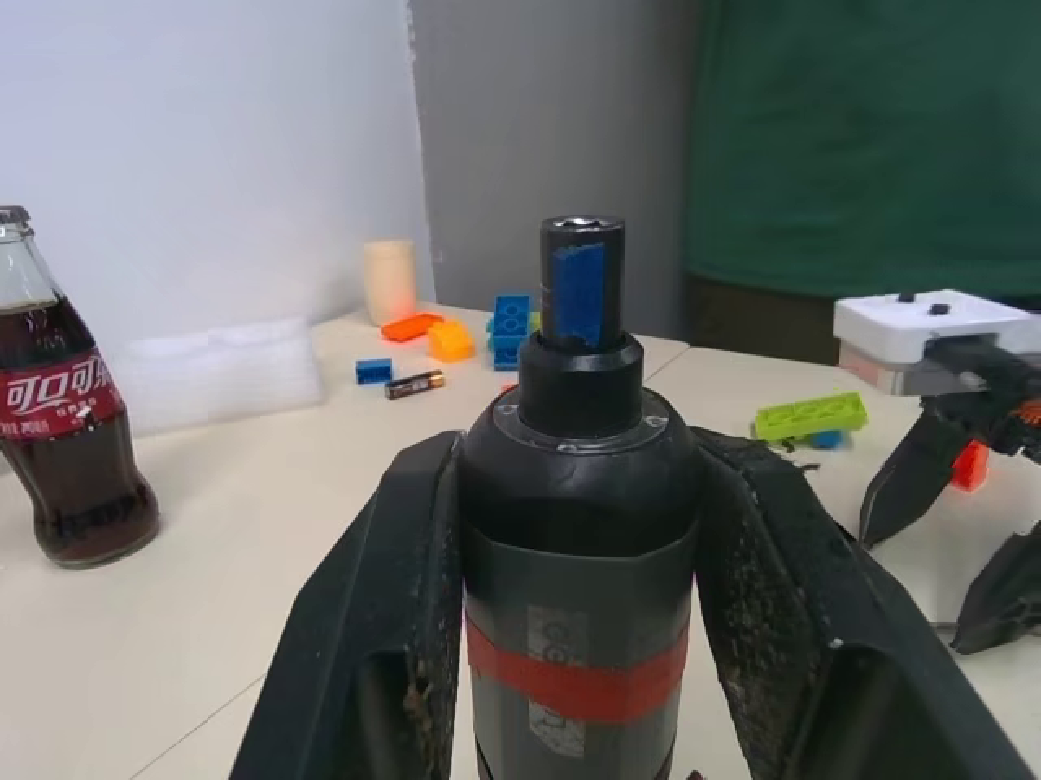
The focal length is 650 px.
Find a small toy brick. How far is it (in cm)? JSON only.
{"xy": [833, 413], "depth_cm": 39.7}
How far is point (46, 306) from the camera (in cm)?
31.3
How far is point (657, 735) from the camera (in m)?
0.093
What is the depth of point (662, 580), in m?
0.080
